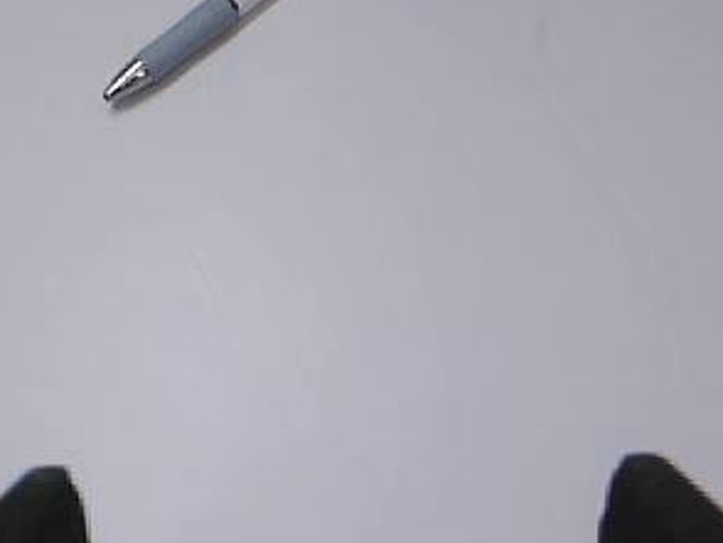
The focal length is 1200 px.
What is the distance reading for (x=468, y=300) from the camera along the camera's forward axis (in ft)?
1.188

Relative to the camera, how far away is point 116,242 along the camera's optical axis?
0.371m

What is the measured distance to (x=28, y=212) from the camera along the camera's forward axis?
14.78 inches

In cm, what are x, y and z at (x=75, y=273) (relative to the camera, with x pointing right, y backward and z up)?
(-8.7, -36.5, -0.1)

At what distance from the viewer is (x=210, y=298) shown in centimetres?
36.1

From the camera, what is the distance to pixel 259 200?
1.241 feet

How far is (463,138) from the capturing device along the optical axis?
15.36 inches

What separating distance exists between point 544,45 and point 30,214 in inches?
6.99

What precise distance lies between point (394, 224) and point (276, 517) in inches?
3.91

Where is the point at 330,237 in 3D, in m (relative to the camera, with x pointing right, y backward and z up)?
(-0.009, -0.372, 0.011)

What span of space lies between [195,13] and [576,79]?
12.8cm

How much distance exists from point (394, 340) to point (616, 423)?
68mm

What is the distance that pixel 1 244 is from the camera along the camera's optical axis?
1.214ft

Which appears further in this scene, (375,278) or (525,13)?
(525,13)

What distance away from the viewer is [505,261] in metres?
0.369

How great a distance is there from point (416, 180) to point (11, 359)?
0.135 m

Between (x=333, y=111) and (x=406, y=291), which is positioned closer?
(x=406, y=291)

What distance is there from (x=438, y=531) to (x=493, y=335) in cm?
6.2

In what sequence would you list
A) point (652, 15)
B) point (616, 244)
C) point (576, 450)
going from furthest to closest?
point (652, 15) > point (616, 244) > point (576, 450)

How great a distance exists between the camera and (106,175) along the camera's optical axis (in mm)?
382

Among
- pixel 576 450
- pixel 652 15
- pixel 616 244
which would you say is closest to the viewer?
pixel 576 450

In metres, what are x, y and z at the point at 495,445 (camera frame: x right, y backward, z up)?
(0.038, -0.340, -0.049)

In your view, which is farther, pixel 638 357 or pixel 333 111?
pixel 333 111
